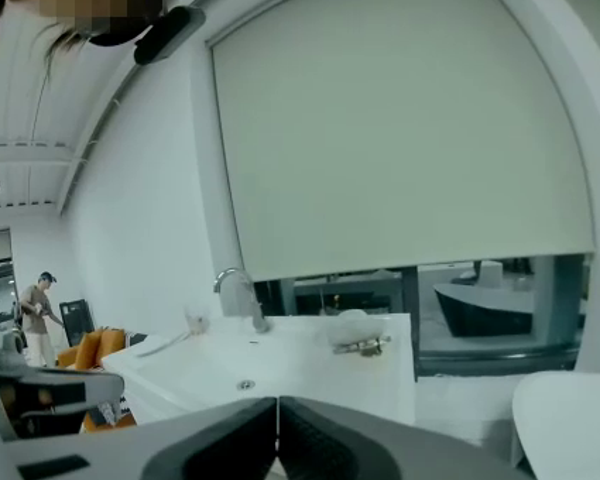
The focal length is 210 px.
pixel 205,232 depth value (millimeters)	936
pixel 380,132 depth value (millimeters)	792
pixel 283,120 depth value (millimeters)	961
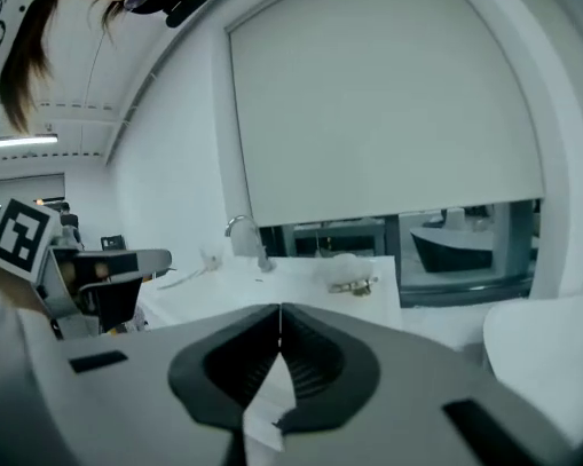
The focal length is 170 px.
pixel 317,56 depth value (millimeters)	633
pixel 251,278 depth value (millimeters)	750
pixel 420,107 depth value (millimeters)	523
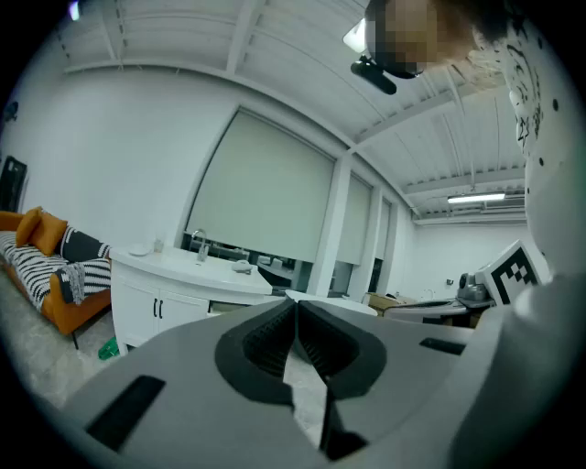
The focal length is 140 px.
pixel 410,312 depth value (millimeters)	111
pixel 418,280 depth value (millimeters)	2923
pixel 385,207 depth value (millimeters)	2855
